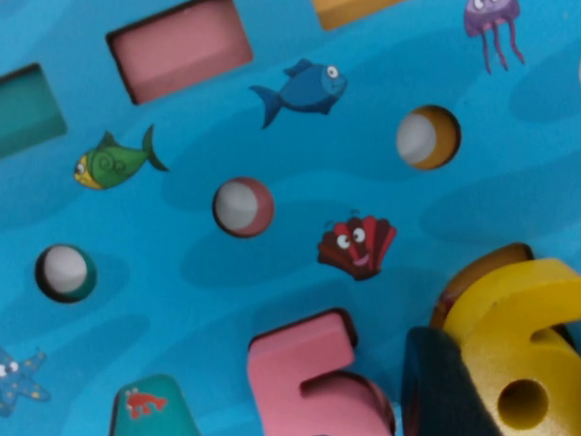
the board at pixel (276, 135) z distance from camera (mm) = 112
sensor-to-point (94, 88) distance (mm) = 111
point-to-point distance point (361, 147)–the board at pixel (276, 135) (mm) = 17
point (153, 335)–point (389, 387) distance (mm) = 50
